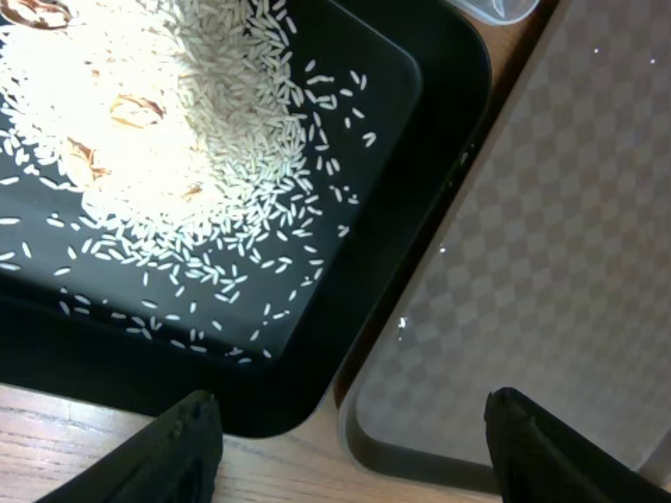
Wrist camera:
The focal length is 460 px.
Estimate the real-world distance between the spot at 95,248 and the spot at 63,403.
(A) 49 mm
(B) 80 mm
(C) 131 mm
(D) 30 mm
B
How far is the spot at 488,221 from me, looking through this camera?
(A) 159 mm
(B) 238 mm
(C) 107 mm
B
how far is the spot at 155,243 from the spot at 530,362 in real life
(A) 406 mm
(B) 229 mm
B
How far back from the lens is the spot at 95,248?
(A) 192 mm
(B) 92 mm
(C) 133 mm
(D) 63 mm
A
